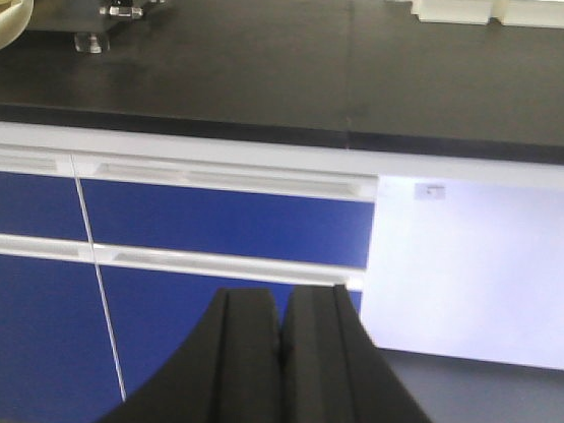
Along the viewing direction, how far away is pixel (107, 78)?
678 millimetres
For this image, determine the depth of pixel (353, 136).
565 millimetres
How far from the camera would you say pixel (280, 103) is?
624 millimetres
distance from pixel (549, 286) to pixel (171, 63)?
870 millimetres
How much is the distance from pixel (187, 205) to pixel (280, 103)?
183 millimetres
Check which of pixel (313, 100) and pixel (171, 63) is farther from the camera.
Pixel (171, 63)
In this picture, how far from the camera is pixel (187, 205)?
664 millimetres
